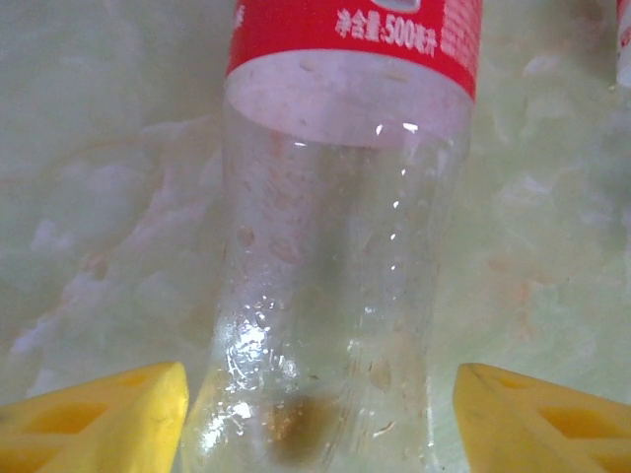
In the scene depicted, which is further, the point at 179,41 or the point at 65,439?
the point at 179,41

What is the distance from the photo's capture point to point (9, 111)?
0.13 m

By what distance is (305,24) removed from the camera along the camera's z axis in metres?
0.07

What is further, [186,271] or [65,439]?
[186,271]

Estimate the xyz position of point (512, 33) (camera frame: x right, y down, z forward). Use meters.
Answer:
(0.070, -0.072, 0.137)

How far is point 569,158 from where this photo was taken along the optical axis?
0.446ft

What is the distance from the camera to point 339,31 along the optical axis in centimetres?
7.4

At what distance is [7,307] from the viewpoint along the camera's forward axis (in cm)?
12.6

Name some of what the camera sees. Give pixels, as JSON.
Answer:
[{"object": "red-labelled bottle", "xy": [335, 297]}]

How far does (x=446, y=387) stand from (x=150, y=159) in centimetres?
12.7

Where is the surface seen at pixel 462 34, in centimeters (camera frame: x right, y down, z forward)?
(3.3, -4.5, 8.5)

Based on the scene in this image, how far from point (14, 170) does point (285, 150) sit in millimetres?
106

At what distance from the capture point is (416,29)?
78 mm

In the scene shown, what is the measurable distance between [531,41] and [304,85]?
0.352ft

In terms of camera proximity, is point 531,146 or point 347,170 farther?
point 531,146

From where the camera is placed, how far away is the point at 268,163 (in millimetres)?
82

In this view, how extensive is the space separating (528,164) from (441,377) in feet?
0.26

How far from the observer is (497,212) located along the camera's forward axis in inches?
5.28
